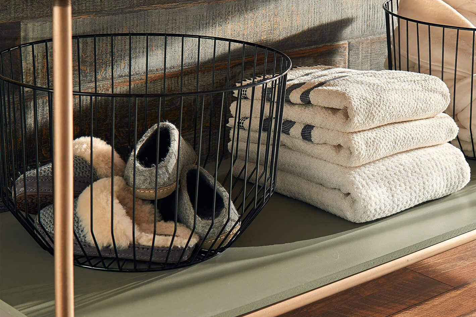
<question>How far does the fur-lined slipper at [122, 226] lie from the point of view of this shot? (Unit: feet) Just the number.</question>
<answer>4.9</answer>
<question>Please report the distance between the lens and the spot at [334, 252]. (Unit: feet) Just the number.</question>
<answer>5.2</answer>
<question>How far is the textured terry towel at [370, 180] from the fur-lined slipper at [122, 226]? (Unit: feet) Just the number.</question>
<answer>1.2</answer>
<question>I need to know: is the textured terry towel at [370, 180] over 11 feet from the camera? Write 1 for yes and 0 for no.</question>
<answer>0</answer>
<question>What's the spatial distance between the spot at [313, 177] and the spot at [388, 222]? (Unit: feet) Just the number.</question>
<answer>0.5</answer>
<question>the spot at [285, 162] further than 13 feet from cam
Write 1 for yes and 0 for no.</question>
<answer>0</answer>
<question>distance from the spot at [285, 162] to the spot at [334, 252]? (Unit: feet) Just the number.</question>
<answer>0.7</answer>
